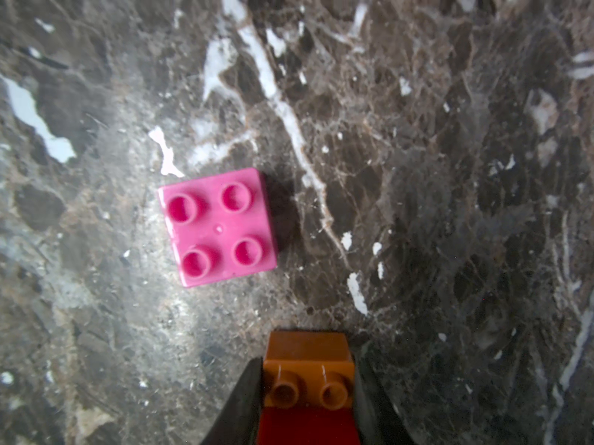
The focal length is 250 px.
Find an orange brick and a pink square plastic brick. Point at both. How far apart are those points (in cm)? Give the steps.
Orange brick: at (308, 363), depth ≈ 8.5 cm
Pink square plastic brick: at (216, 214), depth ≈ 8.0 cm
Gap in the image plane ≈ 5.5 cm
Depth gap = 8.5 − 8.0 = 0.5 cm
Straight-line distance = √(gap in the image plane² + depth gap²) = √(5.5² + 0.5²) = 5.5 cm
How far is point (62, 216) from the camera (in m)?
0.095
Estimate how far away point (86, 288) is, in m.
0.099
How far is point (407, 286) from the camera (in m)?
0.108
